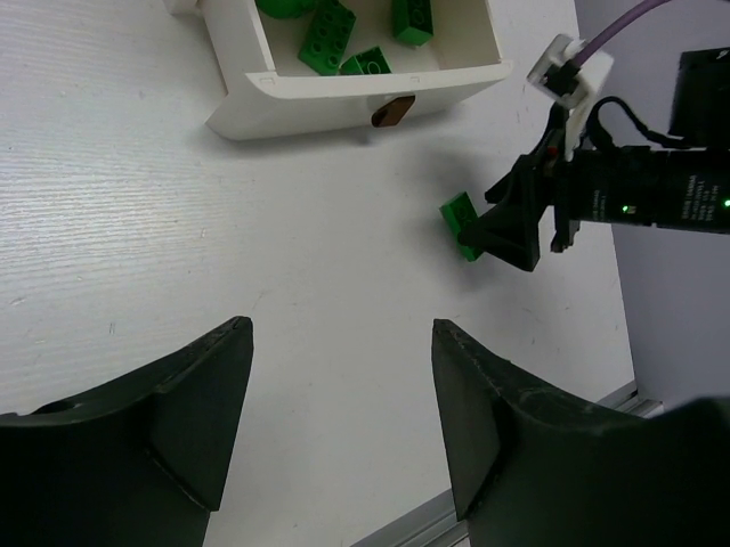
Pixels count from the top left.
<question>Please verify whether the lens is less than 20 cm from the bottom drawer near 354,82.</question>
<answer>No.</answer>
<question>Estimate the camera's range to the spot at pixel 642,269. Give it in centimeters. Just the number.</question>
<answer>67.1</answer>
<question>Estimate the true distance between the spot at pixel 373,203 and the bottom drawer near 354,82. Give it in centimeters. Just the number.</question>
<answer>11.7</answer>
